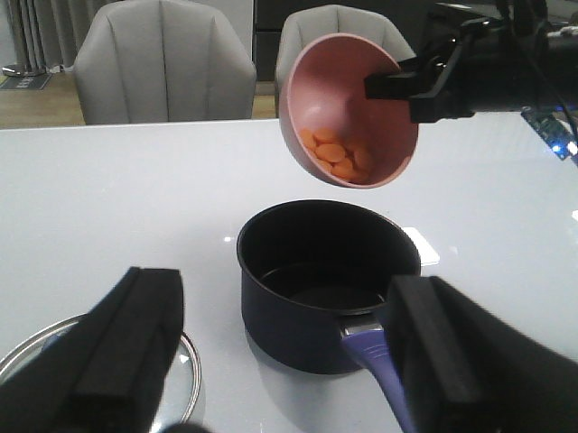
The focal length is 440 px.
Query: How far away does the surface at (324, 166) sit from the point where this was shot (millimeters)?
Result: Roughly 379 mm from the viewpoint.
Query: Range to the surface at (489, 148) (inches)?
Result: About 34.1 in from the camera.
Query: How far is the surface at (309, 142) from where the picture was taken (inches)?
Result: I'd estimate 15.2 in.
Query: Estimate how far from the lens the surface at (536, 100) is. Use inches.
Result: Close to 12.5 in.
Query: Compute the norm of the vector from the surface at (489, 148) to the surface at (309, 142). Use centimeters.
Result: 60.6 cm or so.
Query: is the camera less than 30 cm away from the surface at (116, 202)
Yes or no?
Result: no
